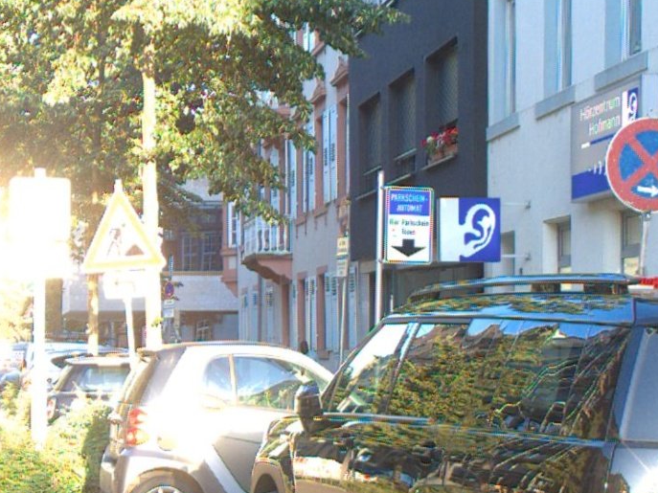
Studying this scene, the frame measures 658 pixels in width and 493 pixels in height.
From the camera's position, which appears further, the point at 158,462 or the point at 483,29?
the point at 483,29

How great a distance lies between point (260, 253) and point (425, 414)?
32178mm

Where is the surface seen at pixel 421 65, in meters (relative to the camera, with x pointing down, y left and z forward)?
(-2.78, -1.47, 25.59)

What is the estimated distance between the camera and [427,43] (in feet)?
83.3

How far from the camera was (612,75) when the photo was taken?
18070mm

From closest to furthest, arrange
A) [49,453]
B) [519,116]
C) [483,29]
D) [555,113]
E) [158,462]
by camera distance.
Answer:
[158,462], [49,453], [555,113], [519,116], [483,29]

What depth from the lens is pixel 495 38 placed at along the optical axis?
2267cm

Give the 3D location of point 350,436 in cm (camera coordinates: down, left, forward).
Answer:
(84, -10, 724)

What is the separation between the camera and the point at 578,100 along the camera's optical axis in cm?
1915

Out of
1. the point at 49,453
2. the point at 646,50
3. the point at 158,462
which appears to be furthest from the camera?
the point at 646,50

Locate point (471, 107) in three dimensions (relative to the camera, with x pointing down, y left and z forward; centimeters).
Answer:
(-188, -201, 2276)

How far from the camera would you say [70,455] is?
49.3 feet

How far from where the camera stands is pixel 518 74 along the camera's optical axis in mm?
21559

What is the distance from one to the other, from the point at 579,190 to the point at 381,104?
10.1 m

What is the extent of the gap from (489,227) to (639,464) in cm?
1598

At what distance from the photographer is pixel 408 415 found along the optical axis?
6651 millimetres

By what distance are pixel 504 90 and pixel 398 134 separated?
213 inches

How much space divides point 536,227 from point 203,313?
45.2 meters

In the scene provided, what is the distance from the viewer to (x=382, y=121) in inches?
1116

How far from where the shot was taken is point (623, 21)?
18.4 metres

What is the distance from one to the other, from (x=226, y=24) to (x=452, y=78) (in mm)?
10043

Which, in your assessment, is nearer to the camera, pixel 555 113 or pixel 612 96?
pixel 612 96

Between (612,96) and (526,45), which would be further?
(526,45)
